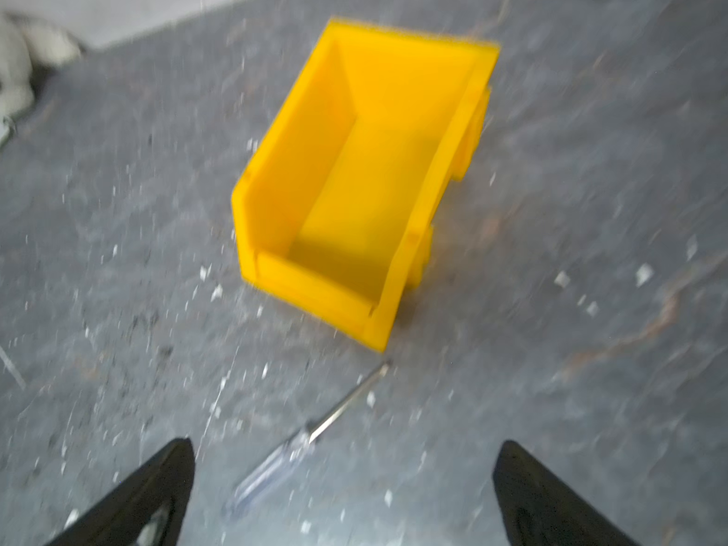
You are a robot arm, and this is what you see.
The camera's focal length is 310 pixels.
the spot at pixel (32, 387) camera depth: 28.7 cm.
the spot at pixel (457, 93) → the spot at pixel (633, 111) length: 15.7 cm.
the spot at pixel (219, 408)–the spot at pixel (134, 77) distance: 42.0 cm.
